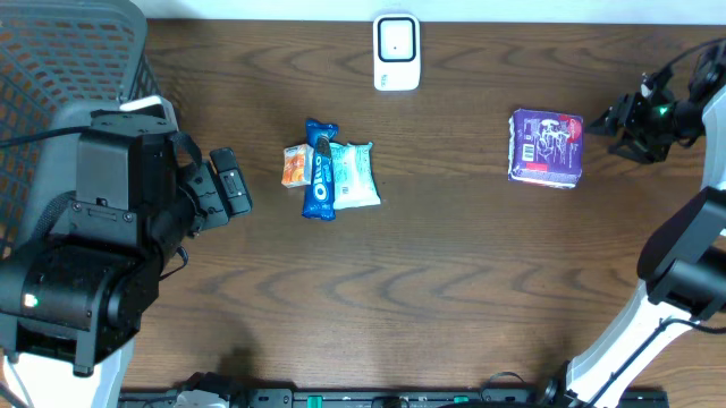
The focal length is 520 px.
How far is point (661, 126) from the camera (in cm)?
72.6
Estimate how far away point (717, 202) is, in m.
0.49
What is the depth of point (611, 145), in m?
0.87
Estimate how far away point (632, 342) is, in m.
0.60
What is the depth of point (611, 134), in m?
0.78
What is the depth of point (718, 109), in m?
0.59
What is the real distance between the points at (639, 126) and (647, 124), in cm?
1.3
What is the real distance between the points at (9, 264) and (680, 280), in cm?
58.6
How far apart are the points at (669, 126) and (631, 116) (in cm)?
5.6
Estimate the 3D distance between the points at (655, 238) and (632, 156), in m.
0.28
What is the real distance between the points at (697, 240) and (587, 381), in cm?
24.5
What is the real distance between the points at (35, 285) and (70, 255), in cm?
2.5
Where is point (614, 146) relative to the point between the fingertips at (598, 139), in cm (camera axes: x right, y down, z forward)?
2.5, 1.2, -0.2
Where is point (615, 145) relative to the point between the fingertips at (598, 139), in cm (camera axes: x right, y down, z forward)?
2.7, 1.0, -0.3
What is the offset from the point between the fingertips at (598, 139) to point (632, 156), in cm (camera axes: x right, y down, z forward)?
3.1, 3.3, -4.9
